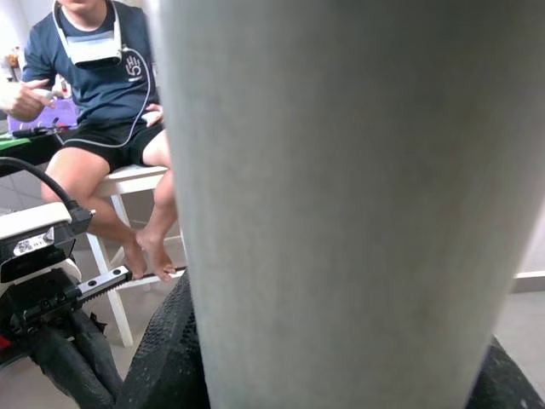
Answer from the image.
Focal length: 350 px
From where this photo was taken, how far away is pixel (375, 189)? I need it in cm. Approx. 4.5cm
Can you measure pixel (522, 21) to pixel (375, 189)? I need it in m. Approx. 0.025m
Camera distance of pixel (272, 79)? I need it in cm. Approx. 4.2cm
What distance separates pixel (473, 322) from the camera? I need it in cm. Approx. 5.6cm
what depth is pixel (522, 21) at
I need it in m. Approx. 0.038m
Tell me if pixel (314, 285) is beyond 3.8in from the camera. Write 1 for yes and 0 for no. 0
